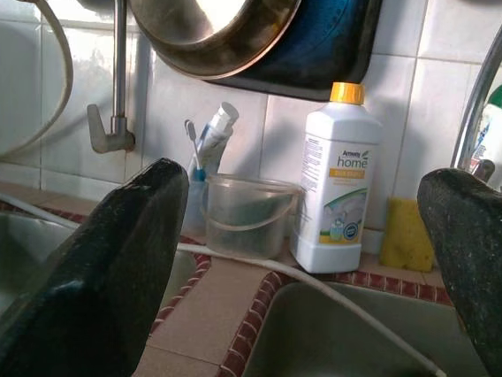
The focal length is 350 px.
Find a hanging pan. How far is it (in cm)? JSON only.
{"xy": [215, 5], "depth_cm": 42.0}
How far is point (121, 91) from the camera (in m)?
0.525
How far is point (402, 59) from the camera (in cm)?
47.2
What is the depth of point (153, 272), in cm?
7.5
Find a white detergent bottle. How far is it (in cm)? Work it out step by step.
Position in the image: (334, 180)
Endpoints: (326, 272), (349, 84)
Size in the image = √((349 − 326)² + (272 − 84)²) = 189 px
Actual size ≈ 22.5 cm
Depth = focal length × actual size / size in the image = 350 × 22.5 / 189 = 41.7 cm
